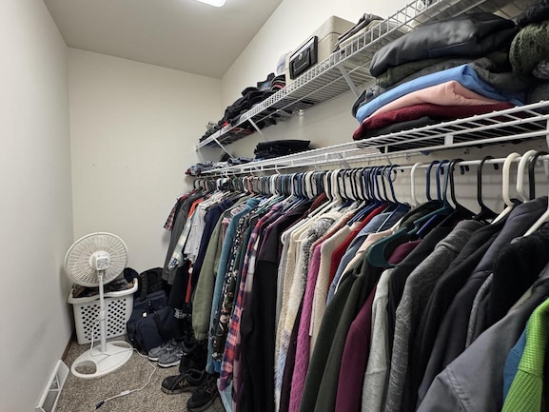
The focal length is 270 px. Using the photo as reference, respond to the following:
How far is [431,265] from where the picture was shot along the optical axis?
50 cm

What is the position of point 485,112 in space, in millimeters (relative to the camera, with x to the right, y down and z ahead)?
(456, -202, 598)

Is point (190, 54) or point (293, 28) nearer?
point (293, 28)

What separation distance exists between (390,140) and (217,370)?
1.14m

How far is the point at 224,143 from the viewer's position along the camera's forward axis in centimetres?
258

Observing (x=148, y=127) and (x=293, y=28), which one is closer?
(x=293, y=28)

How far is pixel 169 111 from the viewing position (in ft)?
8.93

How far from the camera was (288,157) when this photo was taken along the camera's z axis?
1294 millimetres

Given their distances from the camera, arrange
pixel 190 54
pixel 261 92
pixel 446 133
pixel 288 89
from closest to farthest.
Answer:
pixel 446 133 < pixel 288 89 < pixel 261 92 < pixel 190 54

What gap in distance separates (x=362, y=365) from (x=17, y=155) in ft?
5.52

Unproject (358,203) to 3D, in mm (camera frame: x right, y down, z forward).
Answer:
(290, -11, 955)

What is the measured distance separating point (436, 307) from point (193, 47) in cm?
260

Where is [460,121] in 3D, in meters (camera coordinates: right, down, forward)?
(0.38, -0.18, 0.57)

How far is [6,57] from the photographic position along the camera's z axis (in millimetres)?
1188

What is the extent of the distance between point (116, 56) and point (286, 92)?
215cm

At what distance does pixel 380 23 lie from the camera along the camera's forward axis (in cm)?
81

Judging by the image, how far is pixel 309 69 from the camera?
109 cm

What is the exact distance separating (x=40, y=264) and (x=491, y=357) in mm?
1995

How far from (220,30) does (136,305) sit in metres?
2.34

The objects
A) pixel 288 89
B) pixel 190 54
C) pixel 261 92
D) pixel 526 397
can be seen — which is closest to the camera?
pixel 526 397

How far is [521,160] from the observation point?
542mm

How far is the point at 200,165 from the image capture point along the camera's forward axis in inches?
104
